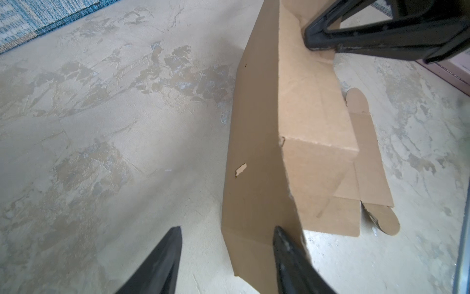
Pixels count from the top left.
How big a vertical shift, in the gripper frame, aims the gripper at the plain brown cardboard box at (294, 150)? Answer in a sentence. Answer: I'd say 3.8 cm up.
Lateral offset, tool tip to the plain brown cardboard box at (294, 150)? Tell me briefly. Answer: Close to 4.2 cm to the right.
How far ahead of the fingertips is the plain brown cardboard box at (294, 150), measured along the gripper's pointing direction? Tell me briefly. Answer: Around 2.7 cm to go.
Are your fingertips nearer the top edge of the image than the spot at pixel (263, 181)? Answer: No.
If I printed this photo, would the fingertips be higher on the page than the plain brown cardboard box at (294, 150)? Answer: No.
